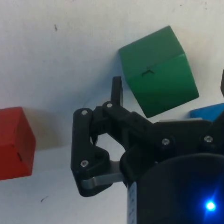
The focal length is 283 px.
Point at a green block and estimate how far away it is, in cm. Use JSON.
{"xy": [158, 70], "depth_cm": 22.1}
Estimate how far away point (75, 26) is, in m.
0.236
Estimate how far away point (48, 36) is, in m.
0.238
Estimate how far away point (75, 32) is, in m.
0.240
